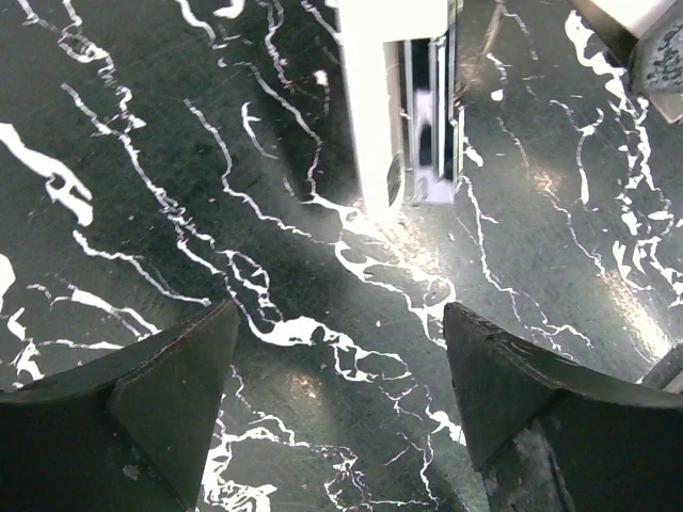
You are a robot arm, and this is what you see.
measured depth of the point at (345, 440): 0.22 metres.
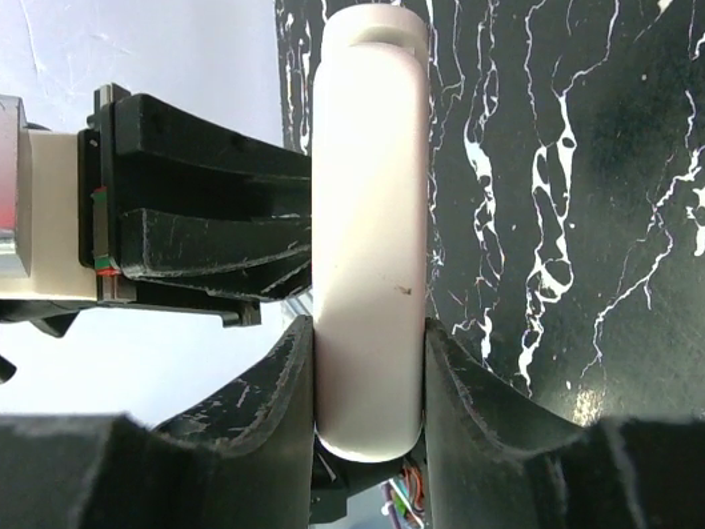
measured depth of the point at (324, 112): 0.12 metres.
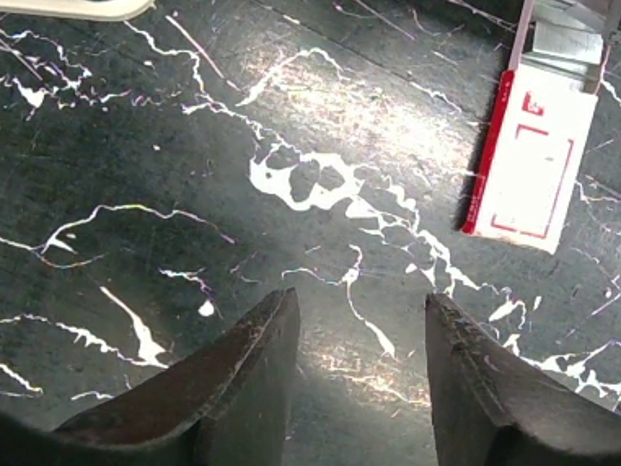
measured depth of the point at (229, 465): 0.08 metres.
